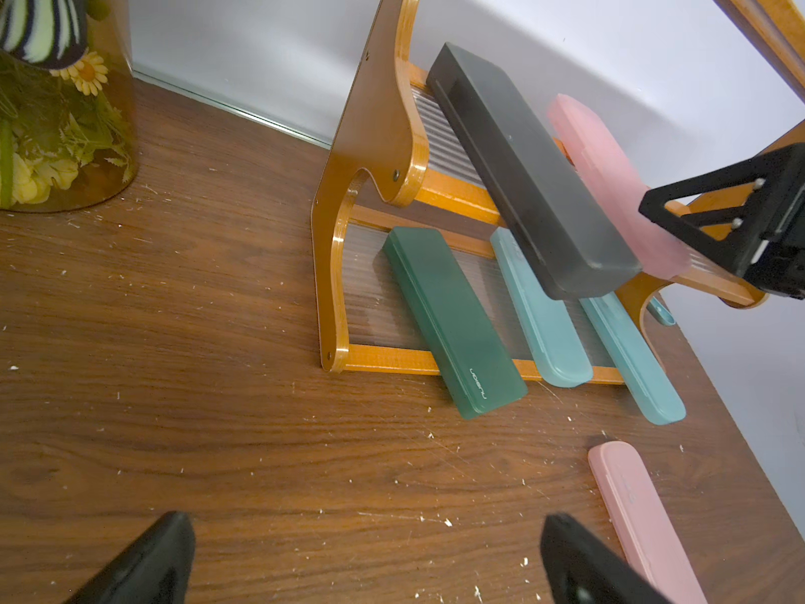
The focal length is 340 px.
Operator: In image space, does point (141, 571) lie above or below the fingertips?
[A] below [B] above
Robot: [A] below
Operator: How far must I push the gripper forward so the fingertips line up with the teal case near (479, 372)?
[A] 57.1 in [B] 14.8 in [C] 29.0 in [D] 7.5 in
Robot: [D] 7.5 in
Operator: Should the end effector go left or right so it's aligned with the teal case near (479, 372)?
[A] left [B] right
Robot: [B] right
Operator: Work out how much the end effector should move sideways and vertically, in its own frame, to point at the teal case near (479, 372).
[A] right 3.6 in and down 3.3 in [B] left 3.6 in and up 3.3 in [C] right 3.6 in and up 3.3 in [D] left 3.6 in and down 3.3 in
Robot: [A] right 3.6 in and down 3.3 in
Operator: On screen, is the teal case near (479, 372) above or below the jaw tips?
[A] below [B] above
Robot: [B] above
